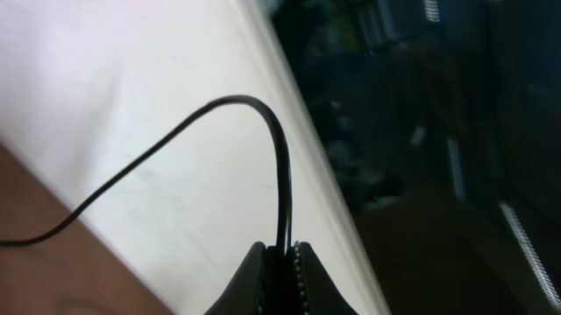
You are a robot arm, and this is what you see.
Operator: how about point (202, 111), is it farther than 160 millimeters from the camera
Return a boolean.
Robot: True
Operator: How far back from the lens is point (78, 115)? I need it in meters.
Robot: ~0.359 meters
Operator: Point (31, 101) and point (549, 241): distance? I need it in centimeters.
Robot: ~125.3 centimeters
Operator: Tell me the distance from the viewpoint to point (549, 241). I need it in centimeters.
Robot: ~84.1 centimeters
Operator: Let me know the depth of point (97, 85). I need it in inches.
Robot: ~13.4 inches
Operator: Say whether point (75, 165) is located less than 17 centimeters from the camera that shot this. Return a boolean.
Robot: False
